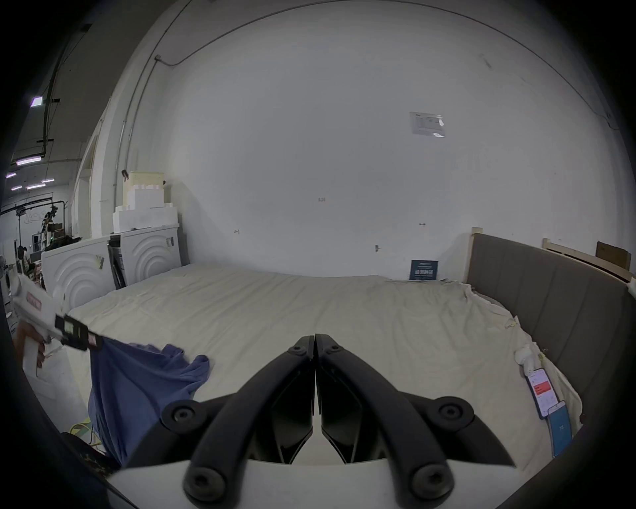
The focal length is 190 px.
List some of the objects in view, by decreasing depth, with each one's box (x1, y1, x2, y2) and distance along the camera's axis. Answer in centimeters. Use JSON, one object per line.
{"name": "dark blue sign", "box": [409, 260, 438, 280], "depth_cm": 104.3}
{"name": "beige bed sheet", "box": [71, 265, 551, 479], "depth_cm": 47.4}

